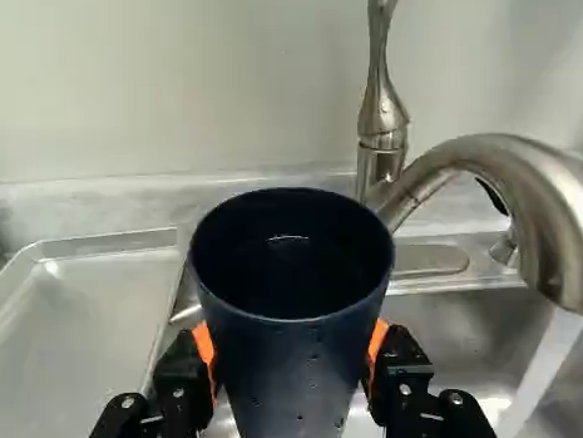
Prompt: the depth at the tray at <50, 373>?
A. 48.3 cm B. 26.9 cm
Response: B. 26.9 cm

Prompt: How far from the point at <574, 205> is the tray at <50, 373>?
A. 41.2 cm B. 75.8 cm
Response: A. 41.2 cm

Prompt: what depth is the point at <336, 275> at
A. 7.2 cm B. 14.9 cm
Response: B. 14.9 cm

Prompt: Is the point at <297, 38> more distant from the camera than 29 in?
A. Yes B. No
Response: B. No

